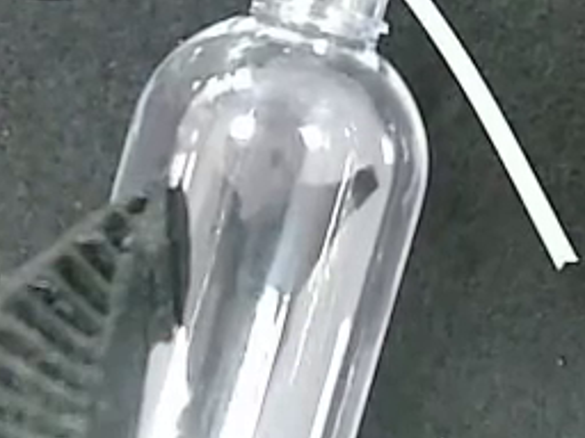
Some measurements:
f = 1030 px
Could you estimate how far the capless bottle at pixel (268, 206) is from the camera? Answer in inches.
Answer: about 5.3 inches
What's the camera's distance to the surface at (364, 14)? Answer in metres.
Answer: about 0.138 metres
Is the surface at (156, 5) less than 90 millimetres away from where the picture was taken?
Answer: no
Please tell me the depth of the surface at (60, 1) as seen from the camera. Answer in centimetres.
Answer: about 16.7 centimetres
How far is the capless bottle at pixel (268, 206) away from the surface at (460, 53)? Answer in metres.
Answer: about 0.047 metres
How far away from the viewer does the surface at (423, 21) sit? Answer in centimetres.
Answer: about 16.3 centimetres
